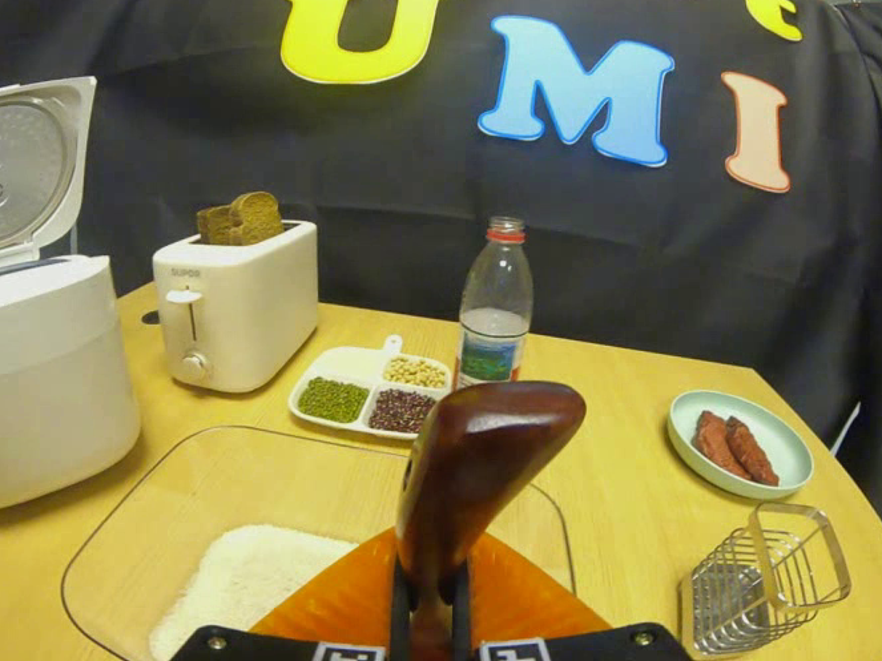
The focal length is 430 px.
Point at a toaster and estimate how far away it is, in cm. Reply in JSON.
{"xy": [238, 309], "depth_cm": 36.8}
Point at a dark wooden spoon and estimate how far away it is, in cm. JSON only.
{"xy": [488, 440], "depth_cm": 7.4}
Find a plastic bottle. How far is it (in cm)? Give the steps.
Position in the image: (495, 309)
Edges: (461, 301), (532, 304)
Size in pixels = sqrt((532 - 461)^2 + (304 - 301)^2) = 71 px
Physical size ≈ 5.9 cm
Depth = focal length * physical size / size in pixels = 430 * 5.9 / 71 = 35.7 cm
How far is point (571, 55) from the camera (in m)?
0.53
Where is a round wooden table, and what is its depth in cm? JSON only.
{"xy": [623, 488], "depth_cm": 33.1}
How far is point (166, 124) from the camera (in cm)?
61.6
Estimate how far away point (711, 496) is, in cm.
31.8
